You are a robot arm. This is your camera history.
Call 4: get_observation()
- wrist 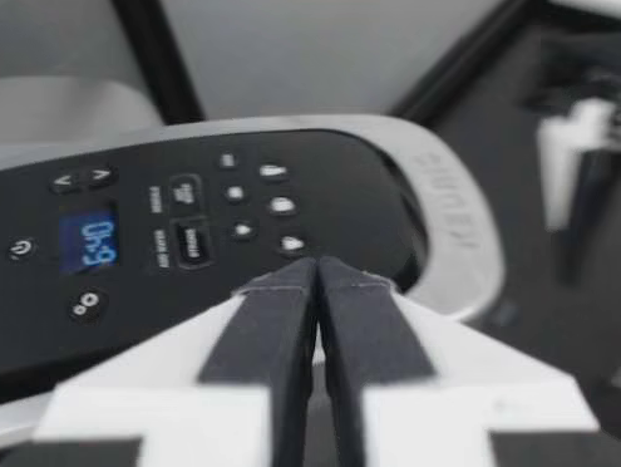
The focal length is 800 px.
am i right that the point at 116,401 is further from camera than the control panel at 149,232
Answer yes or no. No
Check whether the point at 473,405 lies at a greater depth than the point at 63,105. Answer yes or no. No
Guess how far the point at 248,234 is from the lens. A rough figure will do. Estimated at 23 centimeters.
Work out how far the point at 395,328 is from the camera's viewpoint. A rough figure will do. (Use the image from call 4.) Maybe 9 centimeters.
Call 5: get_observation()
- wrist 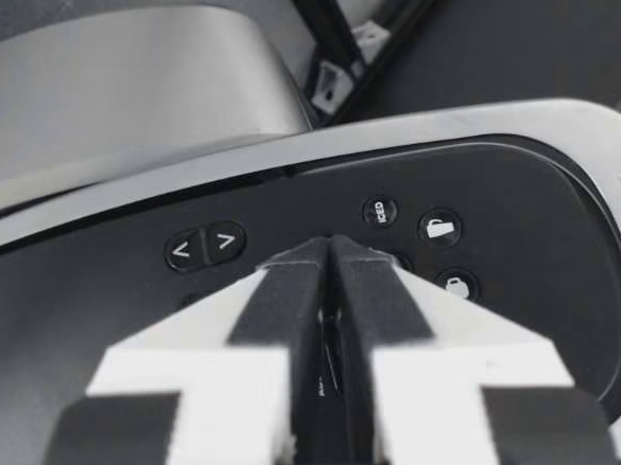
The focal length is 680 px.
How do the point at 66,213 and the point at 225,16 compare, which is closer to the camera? That would be the point at 66,213.
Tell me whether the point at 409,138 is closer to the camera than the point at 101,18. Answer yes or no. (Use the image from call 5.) Yes
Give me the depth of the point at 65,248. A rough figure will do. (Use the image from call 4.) Roughly 23 centimeters.
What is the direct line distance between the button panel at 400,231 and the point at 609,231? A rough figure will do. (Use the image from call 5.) approx 5 centimeters
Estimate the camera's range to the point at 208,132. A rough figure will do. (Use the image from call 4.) That's 27 centimeters.
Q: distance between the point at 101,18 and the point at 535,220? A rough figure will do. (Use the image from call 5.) 15 centimeters
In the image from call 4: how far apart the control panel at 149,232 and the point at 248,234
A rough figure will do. Looks like 3 centimeters.
